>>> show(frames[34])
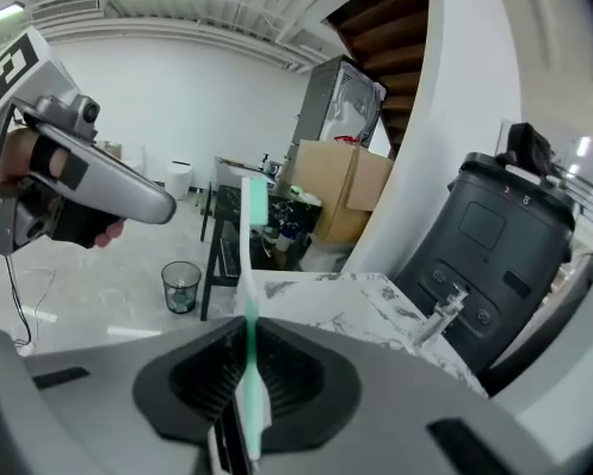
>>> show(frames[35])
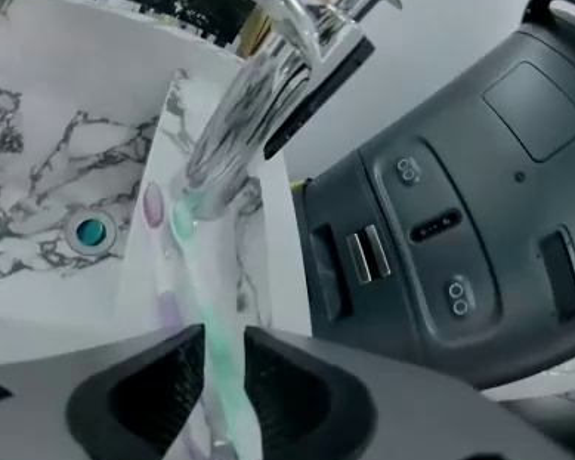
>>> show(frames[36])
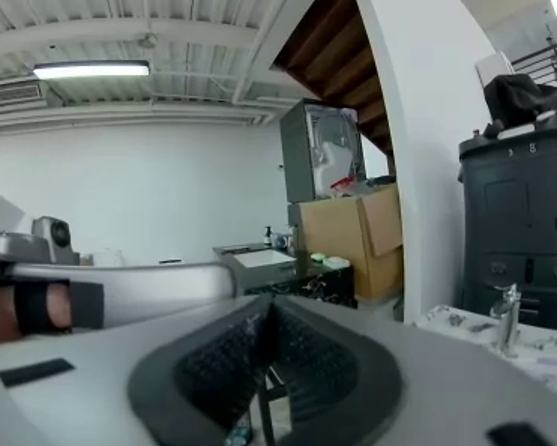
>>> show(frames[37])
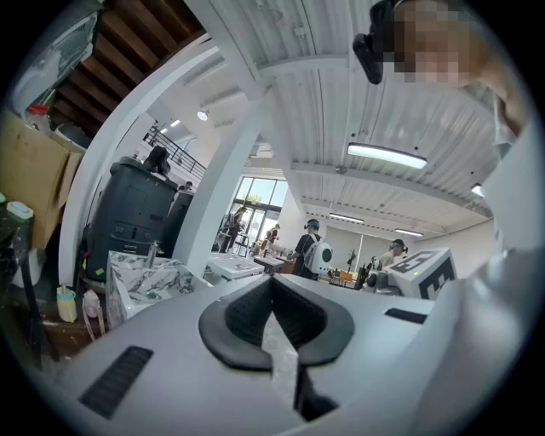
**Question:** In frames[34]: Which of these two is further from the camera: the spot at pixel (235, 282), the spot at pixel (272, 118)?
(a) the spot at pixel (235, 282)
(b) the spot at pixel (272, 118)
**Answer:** (b) the spot at pixel (272, 118)

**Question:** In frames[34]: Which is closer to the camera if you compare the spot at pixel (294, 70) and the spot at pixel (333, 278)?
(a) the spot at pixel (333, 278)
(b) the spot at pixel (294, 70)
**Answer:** (a) the spot at pixel (333, 278)

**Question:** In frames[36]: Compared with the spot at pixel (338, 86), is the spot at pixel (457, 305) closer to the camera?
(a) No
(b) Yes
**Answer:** (b) Yes

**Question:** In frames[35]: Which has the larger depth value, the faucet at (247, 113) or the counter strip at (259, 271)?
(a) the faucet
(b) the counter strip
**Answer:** (b) the counter strip

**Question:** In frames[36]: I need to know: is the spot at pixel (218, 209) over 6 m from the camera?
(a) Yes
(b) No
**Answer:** (b) No

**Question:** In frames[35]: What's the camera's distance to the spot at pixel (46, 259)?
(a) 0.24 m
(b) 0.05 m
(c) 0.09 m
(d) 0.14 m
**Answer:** (d) 0.14 m

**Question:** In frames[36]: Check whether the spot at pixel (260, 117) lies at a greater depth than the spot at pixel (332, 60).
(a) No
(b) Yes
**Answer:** (b) Yes

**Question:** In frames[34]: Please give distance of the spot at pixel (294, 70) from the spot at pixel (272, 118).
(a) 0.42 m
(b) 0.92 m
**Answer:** (b) 0.92 m

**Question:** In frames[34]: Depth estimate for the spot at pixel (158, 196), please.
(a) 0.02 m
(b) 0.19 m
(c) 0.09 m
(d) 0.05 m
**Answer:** (c) 0.09 m

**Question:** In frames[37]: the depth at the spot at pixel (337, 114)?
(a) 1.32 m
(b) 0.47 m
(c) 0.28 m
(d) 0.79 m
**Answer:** (a) 1.32 m

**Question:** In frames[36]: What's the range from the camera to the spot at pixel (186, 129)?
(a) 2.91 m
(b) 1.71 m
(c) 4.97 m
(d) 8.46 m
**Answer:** (a) 2.91 m

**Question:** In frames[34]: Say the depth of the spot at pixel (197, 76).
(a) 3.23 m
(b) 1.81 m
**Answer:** (b) 1.81 m

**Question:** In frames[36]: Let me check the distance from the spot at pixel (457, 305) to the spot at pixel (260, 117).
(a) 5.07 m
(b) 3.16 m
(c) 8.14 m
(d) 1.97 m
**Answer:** (b) 3.16 m

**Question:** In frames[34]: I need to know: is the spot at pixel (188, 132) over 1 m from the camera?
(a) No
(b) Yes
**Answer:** (b) Yes

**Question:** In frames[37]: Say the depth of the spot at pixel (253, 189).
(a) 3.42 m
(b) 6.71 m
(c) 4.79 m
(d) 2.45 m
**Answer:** (b) 6.71 m

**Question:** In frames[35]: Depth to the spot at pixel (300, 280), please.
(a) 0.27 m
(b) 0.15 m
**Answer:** (b) 0.15 m

